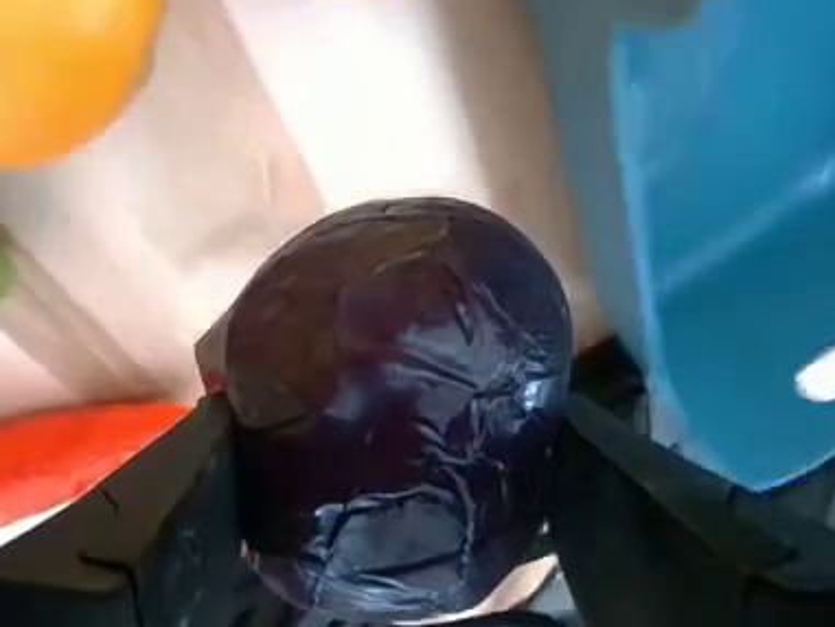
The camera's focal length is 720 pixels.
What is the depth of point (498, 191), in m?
0.217
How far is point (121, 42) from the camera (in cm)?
11.1
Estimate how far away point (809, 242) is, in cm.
24.4
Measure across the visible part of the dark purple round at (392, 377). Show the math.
Actual span: about 5.6 cm
Edge pixels: (352, 206), (449, 613)
Span in pixels = sqrt((449 - 352)^2 + (613 - 206)^2) = 418 px
